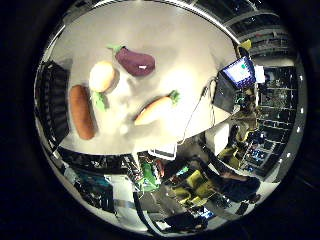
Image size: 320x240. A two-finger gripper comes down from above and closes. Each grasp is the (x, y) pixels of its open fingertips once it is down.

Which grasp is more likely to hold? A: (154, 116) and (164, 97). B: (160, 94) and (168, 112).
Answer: B

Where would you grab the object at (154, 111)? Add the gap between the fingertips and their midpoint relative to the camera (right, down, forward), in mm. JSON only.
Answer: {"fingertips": [[154, 98], [163, 116]], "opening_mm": 84, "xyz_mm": [-42, 28, 299]}

